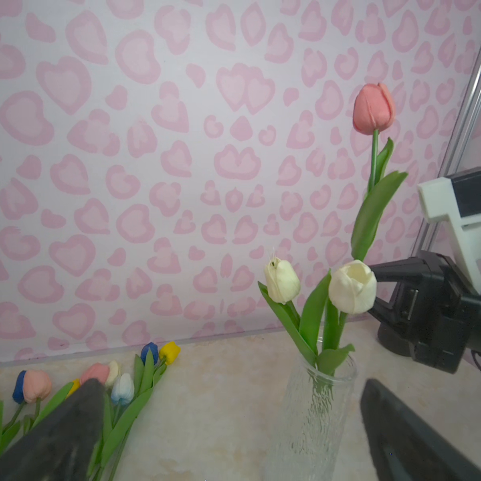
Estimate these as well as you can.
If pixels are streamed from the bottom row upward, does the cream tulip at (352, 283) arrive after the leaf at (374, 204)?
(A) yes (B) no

(B)

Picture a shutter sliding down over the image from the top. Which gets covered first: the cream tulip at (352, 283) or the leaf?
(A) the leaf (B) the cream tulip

(A)

